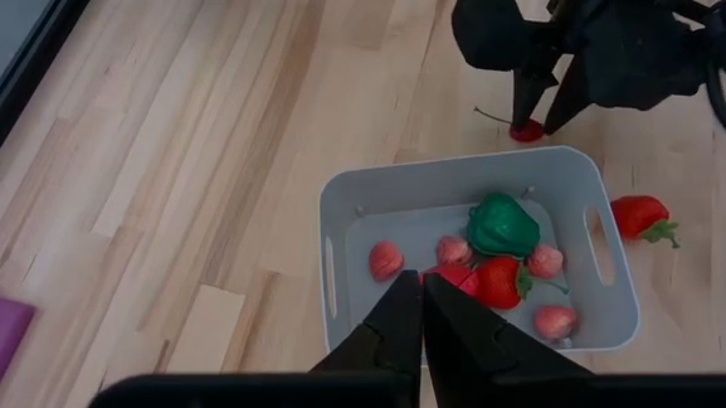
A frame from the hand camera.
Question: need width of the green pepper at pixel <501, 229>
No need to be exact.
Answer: I'd put it at 0.05 meters.

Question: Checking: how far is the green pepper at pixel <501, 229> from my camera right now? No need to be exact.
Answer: It's roughly 0.31 meters from the lens.

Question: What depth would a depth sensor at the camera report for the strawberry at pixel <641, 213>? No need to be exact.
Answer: 0.32 meters, roughly.

